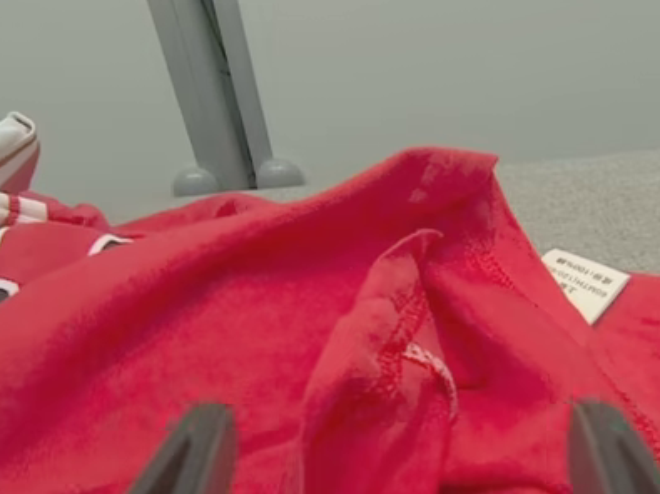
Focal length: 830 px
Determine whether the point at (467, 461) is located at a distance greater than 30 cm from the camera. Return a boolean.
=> false
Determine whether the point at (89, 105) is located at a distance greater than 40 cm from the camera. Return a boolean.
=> true
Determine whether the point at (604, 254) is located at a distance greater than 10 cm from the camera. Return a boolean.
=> true
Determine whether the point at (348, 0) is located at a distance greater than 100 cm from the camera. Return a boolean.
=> false
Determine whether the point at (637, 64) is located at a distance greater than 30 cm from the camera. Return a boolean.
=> true
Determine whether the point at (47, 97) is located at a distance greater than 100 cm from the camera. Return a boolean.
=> false
